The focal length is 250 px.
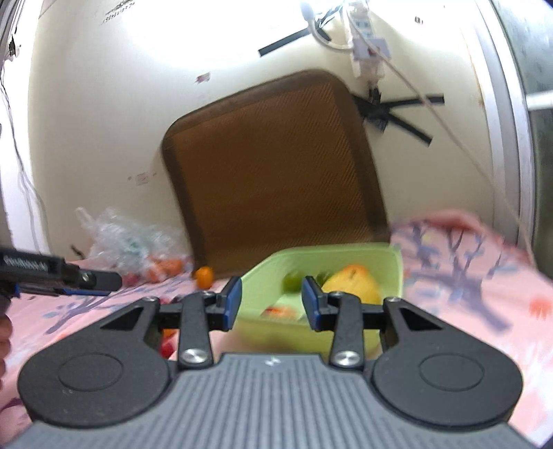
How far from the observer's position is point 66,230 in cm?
62.6

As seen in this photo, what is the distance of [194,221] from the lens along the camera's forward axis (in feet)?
1.647

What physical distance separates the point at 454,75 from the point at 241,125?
429 millimetres

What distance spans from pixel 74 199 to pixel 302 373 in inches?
31.11

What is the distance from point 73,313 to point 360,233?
534 mm

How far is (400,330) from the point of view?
0.210 ft

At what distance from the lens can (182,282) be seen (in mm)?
446

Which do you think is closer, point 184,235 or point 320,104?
point 320,104

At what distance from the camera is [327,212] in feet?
1.419

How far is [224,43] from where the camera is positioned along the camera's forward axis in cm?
41.5

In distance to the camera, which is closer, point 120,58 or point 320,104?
point 320,104

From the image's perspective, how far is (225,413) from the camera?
0.126ft

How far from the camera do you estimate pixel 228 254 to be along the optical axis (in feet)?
1.616

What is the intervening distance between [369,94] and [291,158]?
181 mm

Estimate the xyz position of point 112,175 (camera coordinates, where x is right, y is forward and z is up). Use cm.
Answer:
(-38.2, 53.5, 10.9)

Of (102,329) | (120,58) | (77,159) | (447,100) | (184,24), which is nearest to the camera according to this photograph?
(102,329)

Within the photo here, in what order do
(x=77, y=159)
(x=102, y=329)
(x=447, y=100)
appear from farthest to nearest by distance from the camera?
(x=77, y=159) → (x=447, y=100) → (x=102, y=329)

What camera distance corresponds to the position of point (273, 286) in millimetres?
323

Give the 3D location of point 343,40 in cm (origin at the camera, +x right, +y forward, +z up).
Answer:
(13.2, 36.6, 32.5)

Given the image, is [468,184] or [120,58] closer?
[468,184]

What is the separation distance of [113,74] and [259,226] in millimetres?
525

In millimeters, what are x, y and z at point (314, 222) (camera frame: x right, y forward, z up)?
(78, 441, -3)

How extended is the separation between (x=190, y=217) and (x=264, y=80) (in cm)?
30.1
